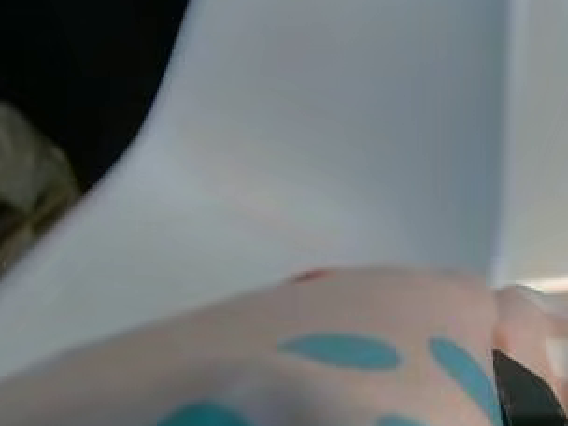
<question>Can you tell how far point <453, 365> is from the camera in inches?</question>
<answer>2.9 in.</answer>
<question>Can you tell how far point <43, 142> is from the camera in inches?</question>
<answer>34.9 in.</answer>
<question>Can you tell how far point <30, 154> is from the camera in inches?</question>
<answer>34.3 in.</answer>
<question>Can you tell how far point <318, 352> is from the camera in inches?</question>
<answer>2.9 in.</answer>
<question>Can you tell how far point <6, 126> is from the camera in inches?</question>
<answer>34.1 in.</answer>
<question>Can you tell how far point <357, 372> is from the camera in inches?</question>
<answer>2.7 in.</answer>
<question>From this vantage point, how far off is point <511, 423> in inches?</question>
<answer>3.0 in.</answer>
